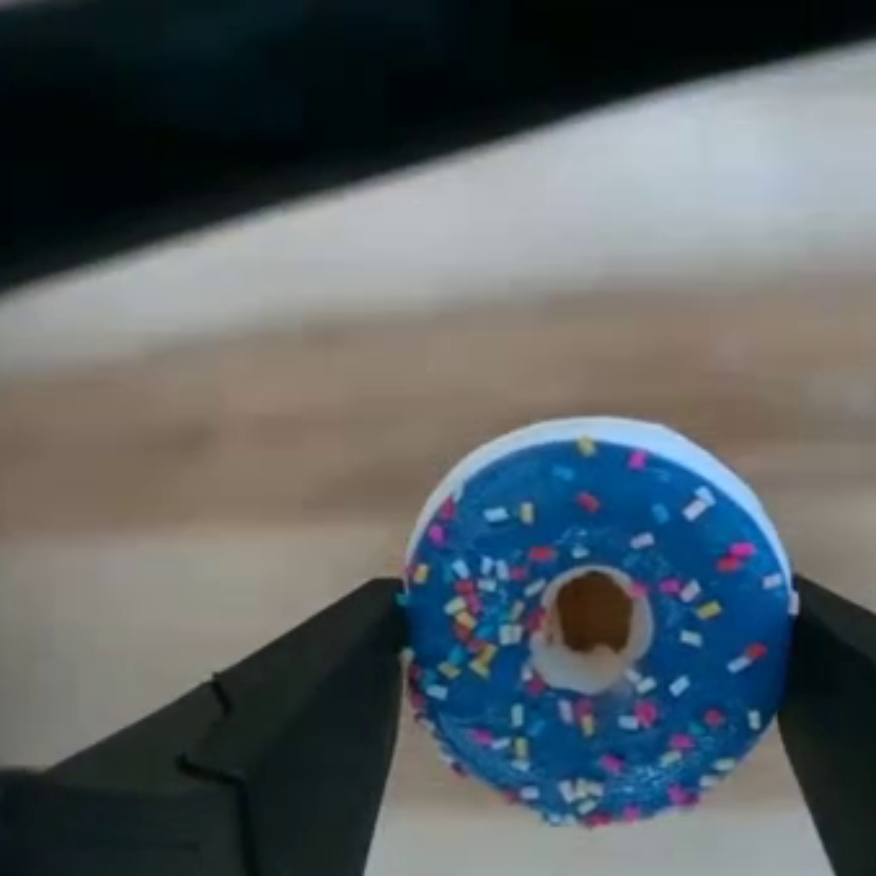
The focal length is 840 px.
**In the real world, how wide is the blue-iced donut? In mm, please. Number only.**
43

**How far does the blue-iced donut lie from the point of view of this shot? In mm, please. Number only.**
97

